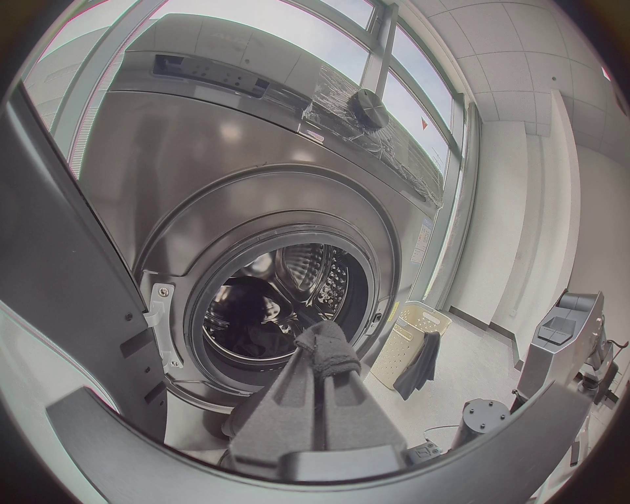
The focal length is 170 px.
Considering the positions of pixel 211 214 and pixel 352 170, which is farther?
pixel 352 170

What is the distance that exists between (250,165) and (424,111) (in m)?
1.93

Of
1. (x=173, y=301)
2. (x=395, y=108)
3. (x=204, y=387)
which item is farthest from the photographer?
(x=395, y=108)

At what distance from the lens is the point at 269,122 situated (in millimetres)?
138

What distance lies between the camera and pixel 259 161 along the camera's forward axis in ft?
0.49

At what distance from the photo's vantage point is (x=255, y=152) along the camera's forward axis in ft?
0.47

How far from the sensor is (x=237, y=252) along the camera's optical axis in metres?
0.17

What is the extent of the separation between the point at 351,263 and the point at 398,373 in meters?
0.66

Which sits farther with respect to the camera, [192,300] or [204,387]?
[204,387]

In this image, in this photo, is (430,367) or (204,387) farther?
(430,367)

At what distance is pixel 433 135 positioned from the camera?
4.238 feet

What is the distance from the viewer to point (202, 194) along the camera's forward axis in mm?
136

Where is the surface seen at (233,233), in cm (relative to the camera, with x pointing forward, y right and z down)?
(16.6, -8.4, -2.0)

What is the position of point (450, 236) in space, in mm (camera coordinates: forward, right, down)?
(1648, 1577, -180)

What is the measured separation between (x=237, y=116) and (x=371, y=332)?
44.2cm

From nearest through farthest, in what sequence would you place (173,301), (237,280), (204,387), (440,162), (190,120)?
(190,120)
(173,301)
(204,387)
(237,280)
(440,162)

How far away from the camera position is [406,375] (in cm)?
53.6

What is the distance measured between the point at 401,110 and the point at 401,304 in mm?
1481

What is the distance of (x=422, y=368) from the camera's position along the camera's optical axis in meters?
0.51

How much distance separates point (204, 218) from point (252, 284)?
389mm

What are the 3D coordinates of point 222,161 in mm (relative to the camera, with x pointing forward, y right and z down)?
(133, -83, -83)

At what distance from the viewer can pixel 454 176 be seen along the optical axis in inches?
61.27

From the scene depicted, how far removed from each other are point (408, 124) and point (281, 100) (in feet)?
5.06
